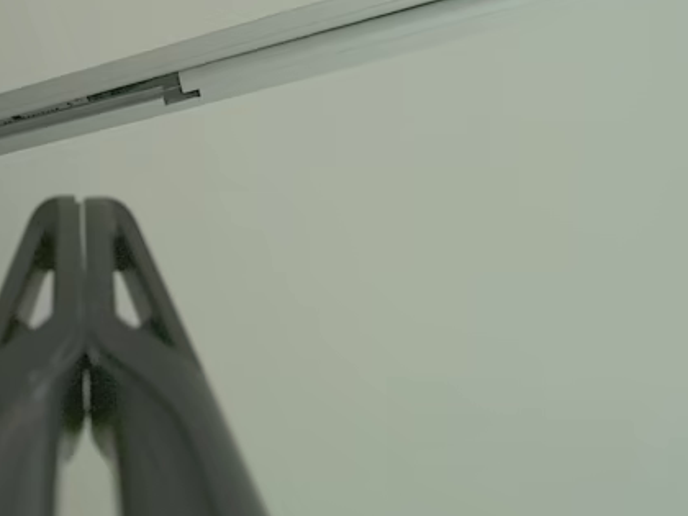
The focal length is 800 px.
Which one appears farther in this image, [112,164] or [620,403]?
[620,403]

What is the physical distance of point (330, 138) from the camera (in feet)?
2.77

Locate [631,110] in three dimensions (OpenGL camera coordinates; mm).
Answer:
(278, 150, -902)

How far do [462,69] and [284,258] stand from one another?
273mm

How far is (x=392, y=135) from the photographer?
33.77 inches

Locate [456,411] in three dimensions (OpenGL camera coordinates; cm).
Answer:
(13.2, -19.4, -113.1)

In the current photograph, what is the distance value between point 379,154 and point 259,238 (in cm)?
15.5

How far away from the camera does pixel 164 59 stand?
0.75m

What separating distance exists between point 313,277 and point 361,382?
0.601 feet

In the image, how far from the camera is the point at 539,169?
92.4cm

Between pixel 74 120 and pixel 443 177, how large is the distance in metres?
0.39

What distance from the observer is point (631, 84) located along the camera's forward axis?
88.4 centimetres

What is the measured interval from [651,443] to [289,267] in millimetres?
568

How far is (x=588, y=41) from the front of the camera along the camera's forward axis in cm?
84.2

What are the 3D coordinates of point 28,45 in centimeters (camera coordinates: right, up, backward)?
(-29.1, 20.0, -70.5)

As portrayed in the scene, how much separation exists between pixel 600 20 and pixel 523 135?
13.1cm

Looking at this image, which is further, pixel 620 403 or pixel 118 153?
pixel 620 403

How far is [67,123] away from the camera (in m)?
0.77

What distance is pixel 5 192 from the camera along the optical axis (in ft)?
2.62

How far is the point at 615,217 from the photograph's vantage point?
986 mm
